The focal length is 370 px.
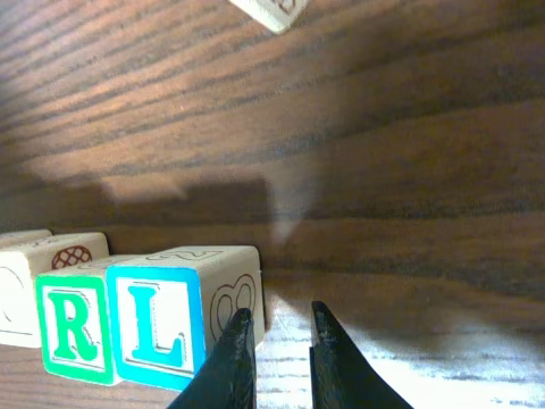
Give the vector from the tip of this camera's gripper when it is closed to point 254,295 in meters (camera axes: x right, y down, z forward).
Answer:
(-0.004, -0.008, 0.011)

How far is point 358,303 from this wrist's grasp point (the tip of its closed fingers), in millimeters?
26

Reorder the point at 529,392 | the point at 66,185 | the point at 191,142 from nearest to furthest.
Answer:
the point at 529,392, the point at 191,142, the point at 66,185

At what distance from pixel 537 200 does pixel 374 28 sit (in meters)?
0.055

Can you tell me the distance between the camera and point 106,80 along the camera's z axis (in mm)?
126

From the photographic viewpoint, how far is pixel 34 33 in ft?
0.450

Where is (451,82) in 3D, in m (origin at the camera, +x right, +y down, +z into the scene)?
(0.042, -0.028, 0.085)

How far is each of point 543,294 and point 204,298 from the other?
0.253ft

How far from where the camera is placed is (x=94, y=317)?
9.7 centimetres

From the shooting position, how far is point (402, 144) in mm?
91

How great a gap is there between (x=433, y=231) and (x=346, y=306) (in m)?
0.031

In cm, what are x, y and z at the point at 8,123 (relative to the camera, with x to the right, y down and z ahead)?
(-10.9, -3.3, 14.9)

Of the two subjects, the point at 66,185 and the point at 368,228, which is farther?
the point at 66,185

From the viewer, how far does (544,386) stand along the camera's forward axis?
86 millimetres

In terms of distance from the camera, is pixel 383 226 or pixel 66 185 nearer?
pixel 383 226

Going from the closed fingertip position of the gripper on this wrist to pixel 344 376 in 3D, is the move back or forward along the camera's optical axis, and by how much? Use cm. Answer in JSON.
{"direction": "back", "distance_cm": 3.4}

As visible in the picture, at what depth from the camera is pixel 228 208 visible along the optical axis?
113 mm

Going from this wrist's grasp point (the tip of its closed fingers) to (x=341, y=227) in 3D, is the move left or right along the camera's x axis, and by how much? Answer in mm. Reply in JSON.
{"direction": "right", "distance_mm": 20}

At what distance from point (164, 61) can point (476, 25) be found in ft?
0.285

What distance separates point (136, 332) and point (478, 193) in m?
0.089

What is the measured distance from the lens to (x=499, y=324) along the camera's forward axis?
8.8 cm

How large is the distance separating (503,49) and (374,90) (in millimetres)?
28

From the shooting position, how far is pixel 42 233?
0.145 m

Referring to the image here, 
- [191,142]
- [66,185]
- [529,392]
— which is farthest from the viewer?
[66,185]

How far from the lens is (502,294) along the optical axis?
8.7cm

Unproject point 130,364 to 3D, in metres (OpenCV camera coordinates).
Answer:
(-0.036, 0.041, 0.094)

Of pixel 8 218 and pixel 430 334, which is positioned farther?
pixel 8 218
